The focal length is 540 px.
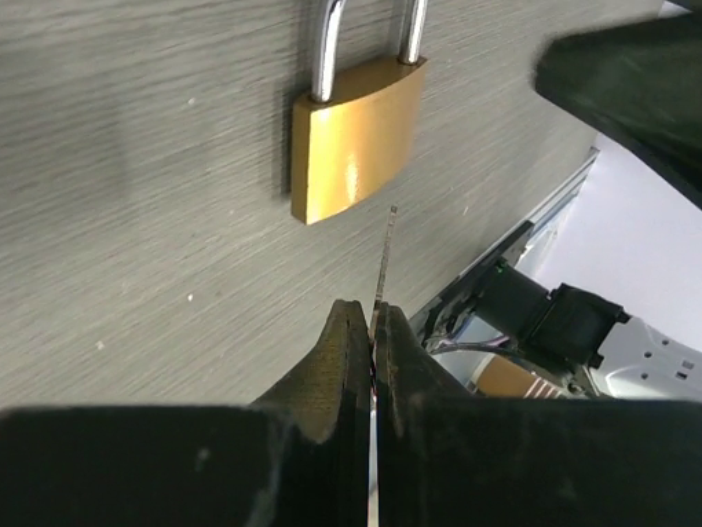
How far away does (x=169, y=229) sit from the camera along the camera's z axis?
17.5cm

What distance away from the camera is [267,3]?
0.501 feet

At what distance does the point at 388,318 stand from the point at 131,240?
8.6cm

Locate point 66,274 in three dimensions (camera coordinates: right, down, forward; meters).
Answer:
(-0.079, 0.003, 0.154)

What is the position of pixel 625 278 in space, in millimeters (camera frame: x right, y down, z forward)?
(413, 23, 787)

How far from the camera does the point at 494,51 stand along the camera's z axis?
0.288 metres

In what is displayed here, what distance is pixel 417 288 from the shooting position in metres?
0.415

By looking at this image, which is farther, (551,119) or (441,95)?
(551,119)

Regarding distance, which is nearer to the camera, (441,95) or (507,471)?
(507,471)

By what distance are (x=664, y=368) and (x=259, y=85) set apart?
404 mm

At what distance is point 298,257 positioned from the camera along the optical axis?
0.810 ft

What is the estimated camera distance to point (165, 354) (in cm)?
21.1

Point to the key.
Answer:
(383, 267)

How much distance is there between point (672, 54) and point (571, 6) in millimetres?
287

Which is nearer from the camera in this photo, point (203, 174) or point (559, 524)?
point (559, 524)

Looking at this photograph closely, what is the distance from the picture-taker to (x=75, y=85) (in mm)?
125

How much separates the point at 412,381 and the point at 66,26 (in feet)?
0.338

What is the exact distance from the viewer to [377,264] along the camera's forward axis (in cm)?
32.7
